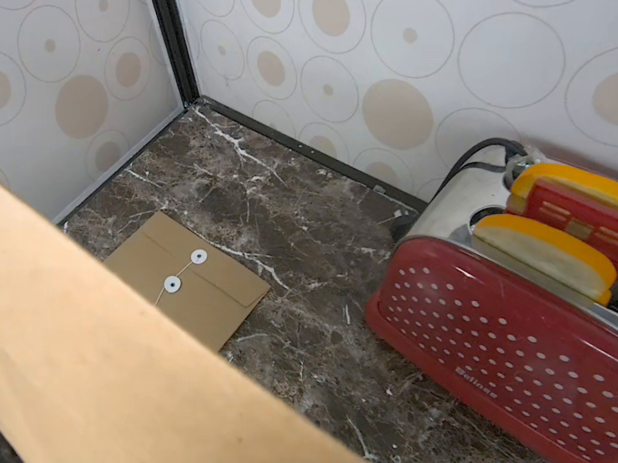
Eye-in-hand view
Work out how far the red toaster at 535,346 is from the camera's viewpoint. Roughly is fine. 41 cm
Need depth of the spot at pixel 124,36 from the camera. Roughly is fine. 73 cm
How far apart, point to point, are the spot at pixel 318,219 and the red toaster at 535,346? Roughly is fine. 35 cm
